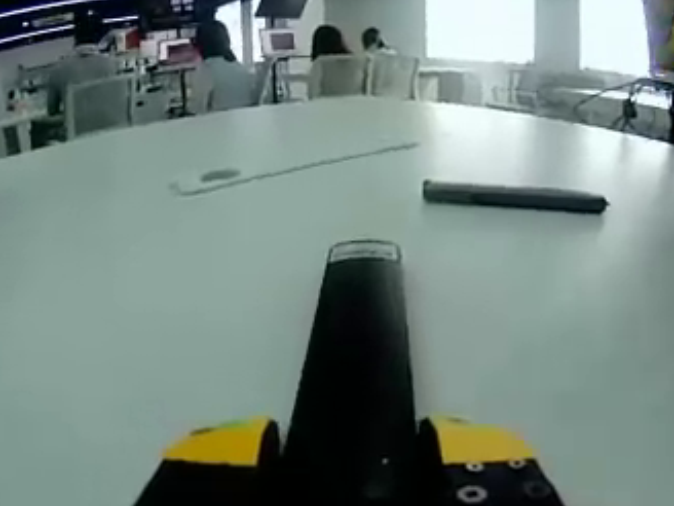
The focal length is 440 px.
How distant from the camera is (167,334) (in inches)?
7.06

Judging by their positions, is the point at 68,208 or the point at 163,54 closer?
the point at 68,208

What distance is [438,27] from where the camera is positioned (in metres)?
4.737

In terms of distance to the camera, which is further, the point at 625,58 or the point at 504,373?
the point at 625,58

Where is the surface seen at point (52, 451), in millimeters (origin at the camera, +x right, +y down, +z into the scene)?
(-97, 69, 113)

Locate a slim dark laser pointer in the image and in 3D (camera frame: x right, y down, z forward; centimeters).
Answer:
[512,198], at (13.2, -4.0, 30.4)

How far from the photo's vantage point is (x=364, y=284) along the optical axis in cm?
18.4

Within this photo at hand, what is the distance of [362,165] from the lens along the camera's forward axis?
0.428m

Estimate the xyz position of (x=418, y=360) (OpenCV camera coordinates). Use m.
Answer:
(0.031, 0.042, 0.161)

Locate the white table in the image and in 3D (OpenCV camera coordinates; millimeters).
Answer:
[21,352], at (-148, 49, 160)

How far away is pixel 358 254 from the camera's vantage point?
20.9 cm

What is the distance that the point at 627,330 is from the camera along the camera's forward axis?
0.535 feet

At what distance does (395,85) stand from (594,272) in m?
3.164

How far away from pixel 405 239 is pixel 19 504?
0.240m

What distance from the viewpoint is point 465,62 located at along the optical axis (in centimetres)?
460.9

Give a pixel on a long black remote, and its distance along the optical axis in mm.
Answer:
(358, 352), 144 mm

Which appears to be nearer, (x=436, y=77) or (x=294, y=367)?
(x=294, y=367)

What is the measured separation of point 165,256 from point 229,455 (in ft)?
0.617

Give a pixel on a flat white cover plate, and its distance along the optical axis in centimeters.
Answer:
(216, 177), 40.7 centimeters

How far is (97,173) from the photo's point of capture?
1.546 ft

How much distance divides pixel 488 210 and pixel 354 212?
0.099 metres
